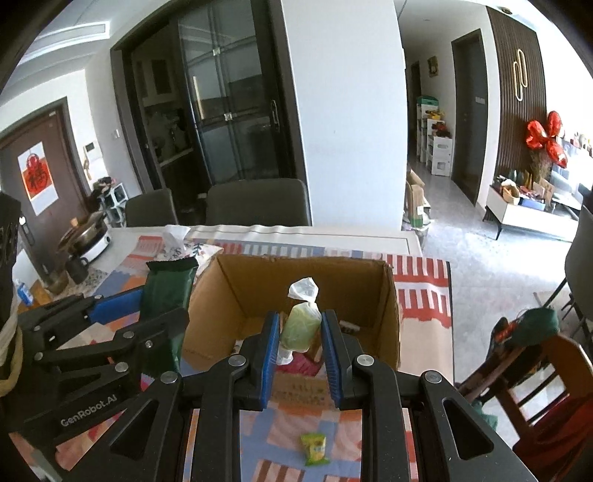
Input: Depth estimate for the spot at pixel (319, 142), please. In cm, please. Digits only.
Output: 116.3
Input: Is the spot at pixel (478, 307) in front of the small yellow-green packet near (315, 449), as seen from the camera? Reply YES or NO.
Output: NO
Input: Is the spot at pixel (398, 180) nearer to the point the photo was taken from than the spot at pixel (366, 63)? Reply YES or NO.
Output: NO
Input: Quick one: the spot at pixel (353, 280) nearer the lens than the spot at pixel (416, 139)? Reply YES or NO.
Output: YES
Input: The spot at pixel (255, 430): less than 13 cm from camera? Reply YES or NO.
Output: NO
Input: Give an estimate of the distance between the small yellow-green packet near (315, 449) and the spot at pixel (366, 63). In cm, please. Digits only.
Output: 138.7
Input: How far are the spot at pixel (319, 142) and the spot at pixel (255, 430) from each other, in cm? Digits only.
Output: 127.7
